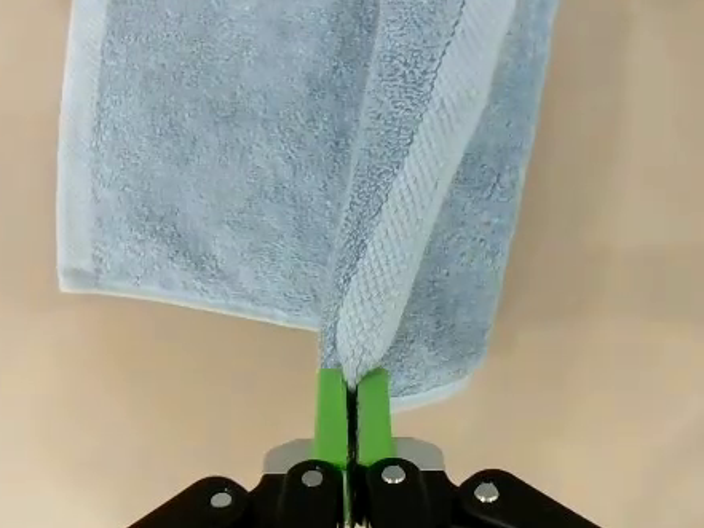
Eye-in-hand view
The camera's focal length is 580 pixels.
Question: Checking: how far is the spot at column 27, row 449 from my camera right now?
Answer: The estimated depth of the spot at column 27, row 449 from the camera is 30.7 cm.

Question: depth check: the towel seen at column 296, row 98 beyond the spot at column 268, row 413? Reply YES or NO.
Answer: NO

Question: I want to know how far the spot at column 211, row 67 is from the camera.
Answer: The spot at column 211, row 67 appears at a camera distance of 23.4 cm.

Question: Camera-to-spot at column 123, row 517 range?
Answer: Relative to the camera, the spot at column 123, row 517 sits at a depth of 31.5 cm.

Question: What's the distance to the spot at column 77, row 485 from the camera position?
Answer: The depth of the spot at column 77, row 485 is 31.2 cm.

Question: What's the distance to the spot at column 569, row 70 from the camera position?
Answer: The camera's distance to the spot at column 569, row 70 comes out to 22.6 cm.

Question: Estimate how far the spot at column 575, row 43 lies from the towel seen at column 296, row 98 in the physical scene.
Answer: Measured in 3D, the distance from the towel seen at column 296, row 98 to the spot at column 575, row 43 is 12.2 cm.

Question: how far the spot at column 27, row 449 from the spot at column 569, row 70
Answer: Straight-line distance, the spot at column 27, row 449 to the spot at column 569, row 70: 36.3 cm.

